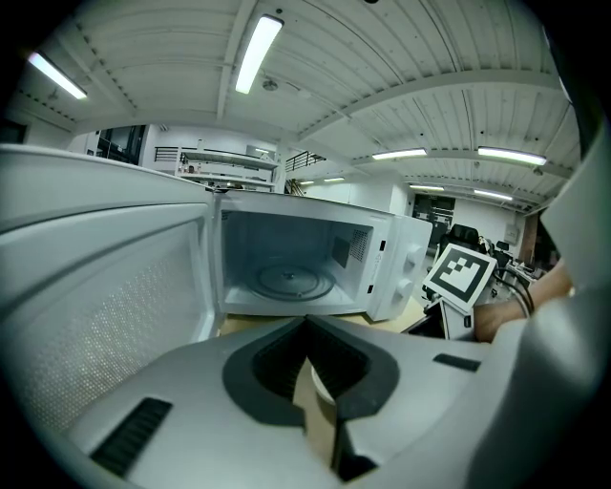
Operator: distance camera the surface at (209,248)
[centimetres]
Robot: 20 cm
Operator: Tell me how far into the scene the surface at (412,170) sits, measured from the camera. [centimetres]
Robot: 377 cm
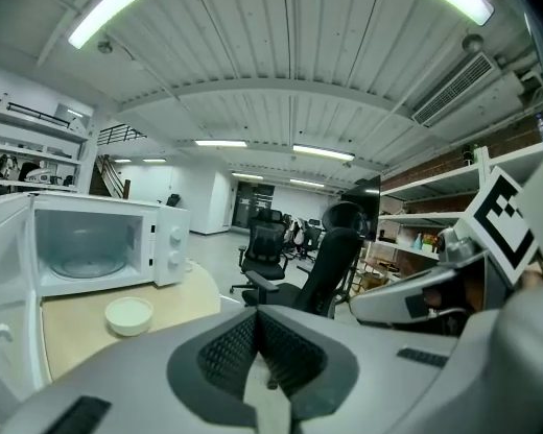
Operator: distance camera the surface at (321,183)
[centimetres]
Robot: 508 cm
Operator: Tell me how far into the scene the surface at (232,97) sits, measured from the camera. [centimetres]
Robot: 225 cm
